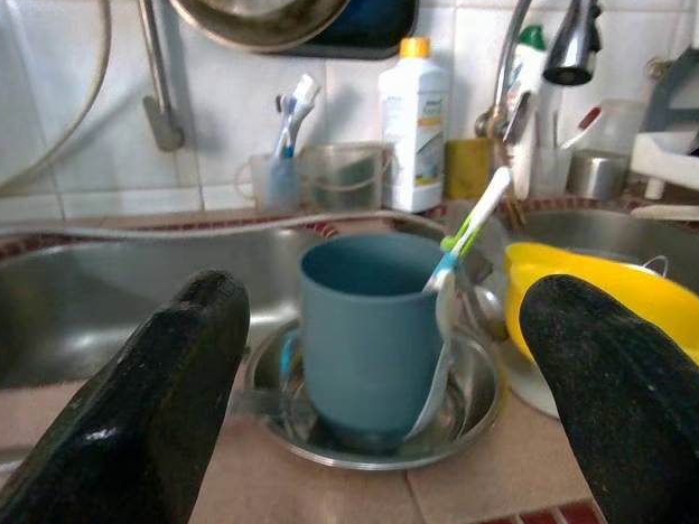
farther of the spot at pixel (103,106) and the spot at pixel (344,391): spot at pixel (103,106)
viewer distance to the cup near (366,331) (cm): 20
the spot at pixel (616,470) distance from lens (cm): 7
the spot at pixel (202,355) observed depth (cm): 7
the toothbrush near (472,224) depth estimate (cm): 20
